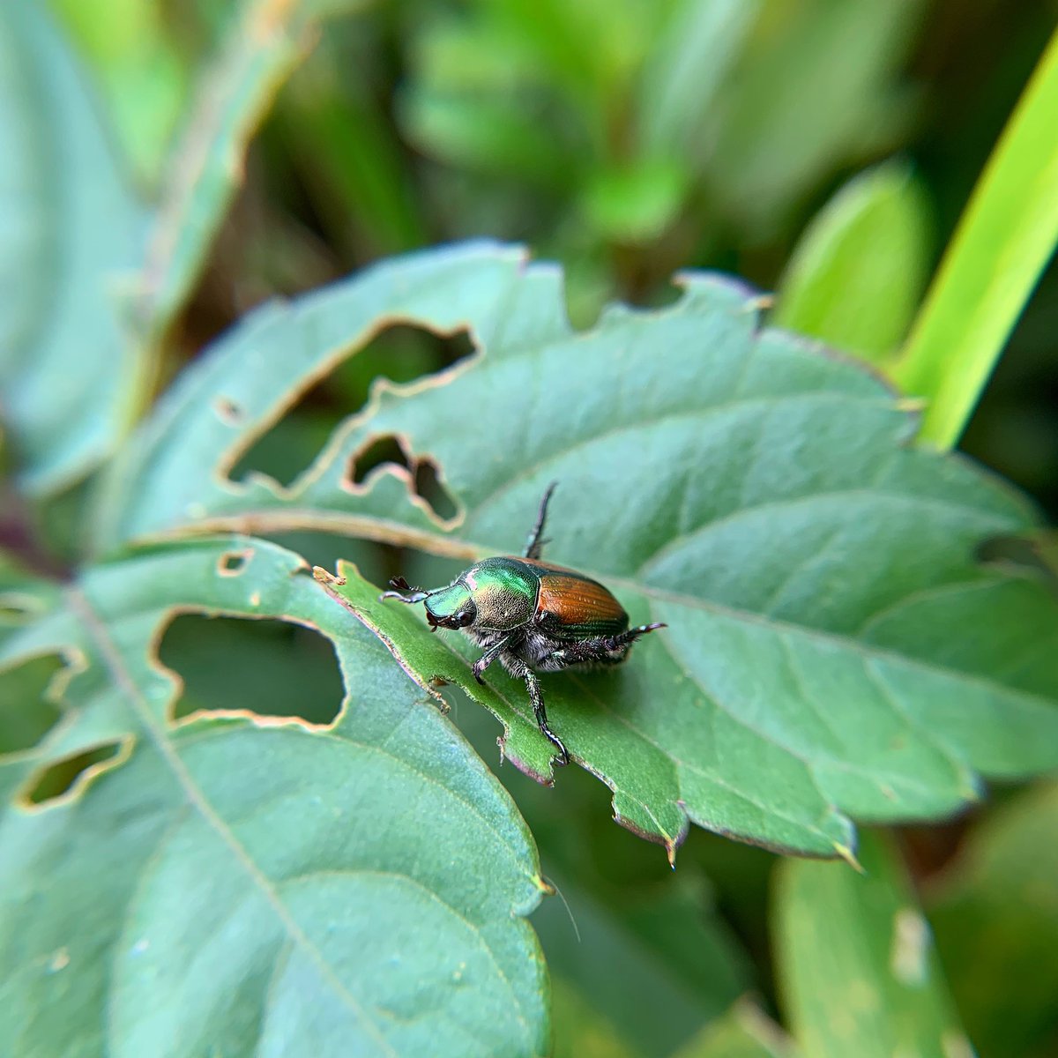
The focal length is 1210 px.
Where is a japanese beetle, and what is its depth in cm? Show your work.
Position in the image: (530, 618)
Opposite edges: (395, 577), (628, 650)
Size in the image = √((628 − 395)² + (650 − 577)²) = 244 px
Physical size ≈ 1.4 cm
Distance = focal length × physical size / size in the image = 1210 × 1.4 / 244 = 6.9 cm
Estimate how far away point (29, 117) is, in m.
0.097
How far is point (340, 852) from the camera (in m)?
0.059
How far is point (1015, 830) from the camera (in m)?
0.087
